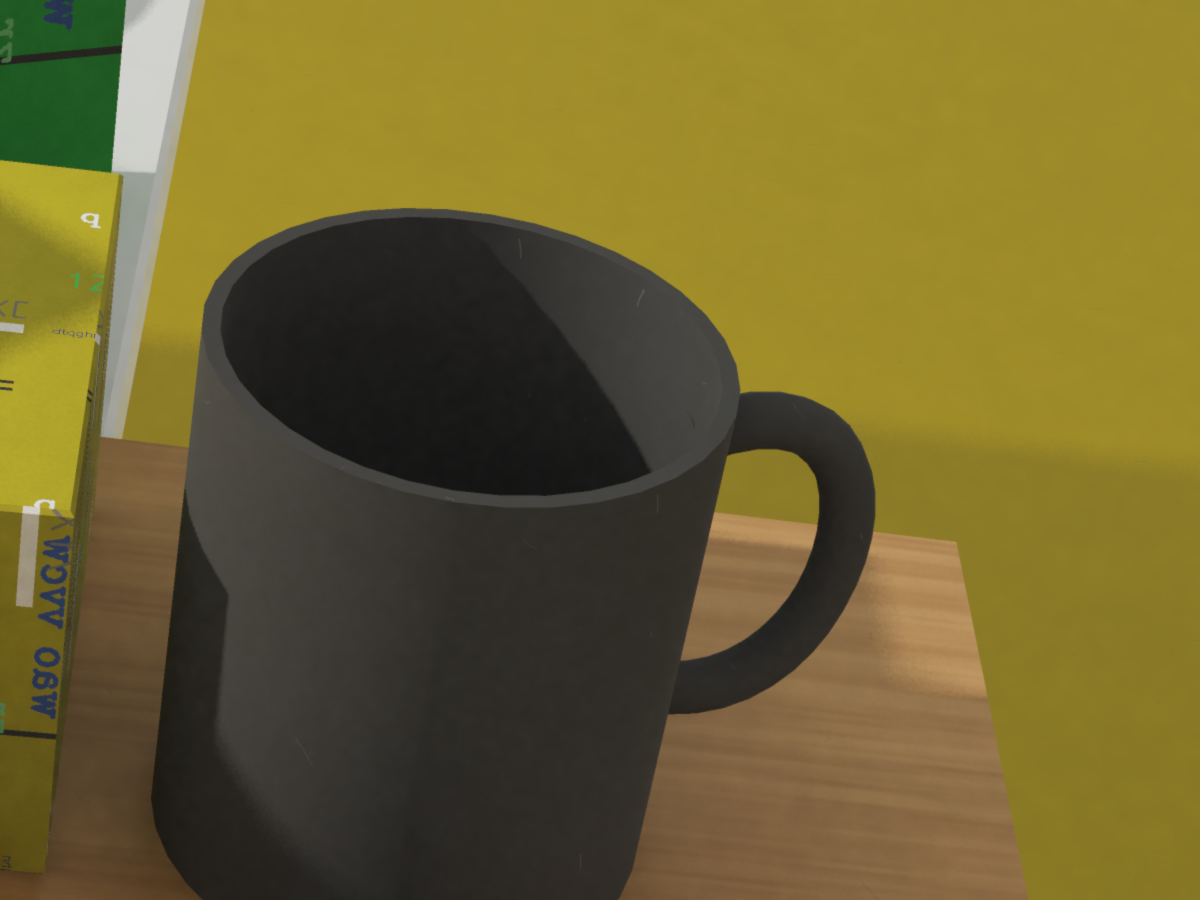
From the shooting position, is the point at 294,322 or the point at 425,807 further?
the point at 294,322

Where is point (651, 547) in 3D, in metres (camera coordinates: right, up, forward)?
(0.008, -0.015, 0.474)

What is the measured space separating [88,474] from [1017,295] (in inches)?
74.05

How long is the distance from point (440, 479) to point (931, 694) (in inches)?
4.45

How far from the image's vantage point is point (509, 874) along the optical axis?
500 millimetres

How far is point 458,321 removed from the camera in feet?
1.75

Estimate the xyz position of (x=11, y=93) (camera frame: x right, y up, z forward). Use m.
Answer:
(-0.128, 0.077, 0.656)

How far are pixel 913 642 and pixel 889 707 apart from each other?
23 mm

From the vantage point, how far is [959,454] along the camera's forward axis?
2158 mm

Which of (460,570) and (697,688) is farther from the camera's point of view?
(697,688)

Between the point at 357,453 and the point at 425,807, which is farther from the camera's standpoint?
the point at 357,453

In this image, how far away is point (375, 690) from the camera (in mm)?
474

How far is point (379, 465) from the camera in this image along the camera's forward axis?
550 millimetres

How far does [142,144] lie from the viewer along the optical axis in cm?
73.1

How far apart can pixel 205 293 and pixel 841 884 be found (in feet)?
5.46

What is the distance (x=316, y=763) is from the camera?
19.11 inches

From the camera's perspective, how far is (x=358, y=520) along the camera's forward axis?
45.8cm

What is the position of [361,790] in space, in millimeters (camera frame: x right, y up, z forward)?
(-38, -55, 486)

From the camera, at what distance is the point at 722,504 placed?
2056 mm

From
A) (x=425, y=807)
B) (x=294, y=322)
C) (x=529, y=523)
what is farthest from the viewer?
(x=294, y=322)

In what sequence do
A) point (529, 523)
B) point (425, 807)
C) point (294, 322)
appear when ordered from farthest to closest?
1. point (294, 322)
2. point (425, 807)
3. point (529, 523)

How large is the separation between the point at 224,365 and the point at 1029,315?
1.91m

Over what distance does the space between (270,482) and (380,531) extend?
0.02 meters
